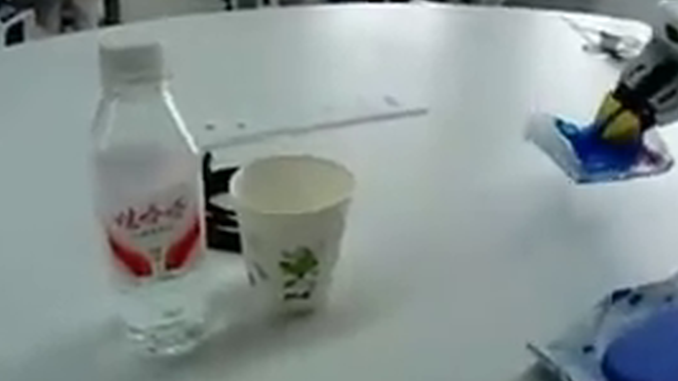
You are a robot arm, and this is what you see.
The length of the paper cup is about 0.09 m.
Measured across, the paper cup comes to 0.06 m.
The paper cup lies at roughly 0.29 m from the camera.
